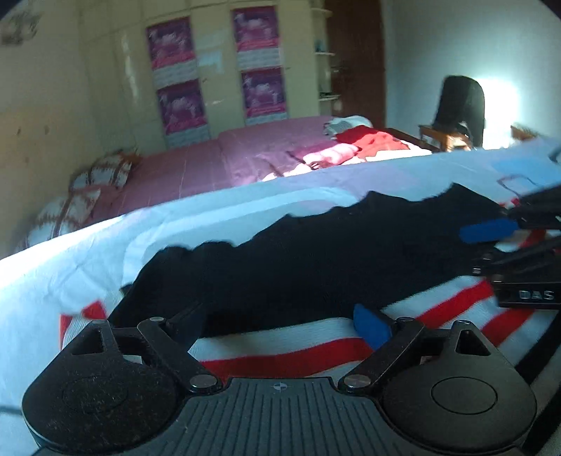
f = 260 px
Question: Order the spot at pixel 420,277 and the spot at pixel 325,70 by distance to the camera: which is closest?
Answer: The spot at pixel 420,277

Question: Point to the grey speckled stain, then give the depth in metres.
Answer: I'd need a view that shows the grey speckled stain, and this one doesn't.

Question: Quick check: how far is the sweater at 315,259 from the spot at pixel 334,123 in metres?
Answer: Approximately 1.41 meters

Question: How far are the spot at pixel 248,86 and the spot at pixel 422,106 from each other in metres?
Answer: Approximately 2.02 meters

